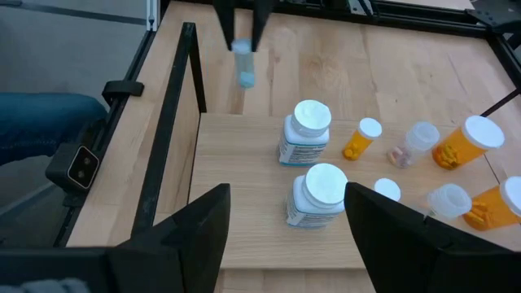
**When the white cap @ (483, 134) and the small pale blue bottle @ (241, 45) are slid together sideways, which edge of the small pale blue bottle @ (241, 45) makes contact, left or right?**
right

**If the image gets a direction arrow showing which way the white cap @ (483, 134) must move to reach the gripper, does it point right or left?**
left

**To turn away from the white-capped white plastic bottle @ (422, 137), should the wrist camera pan right or left?**
left

**With a gradient filter shading the upper part of the frame, which of the white-capped white plastic bottle @ (422, 137) or the small pale blue bottle @ (241, 45) receives heavier shading?**
the small pale blue bottle

**Which way should I push the white-capped white plastic bottle @ (422, 137) to get it farther from the small pale blue bottle @ (241, 45): left or right, from the camera's view?**
right

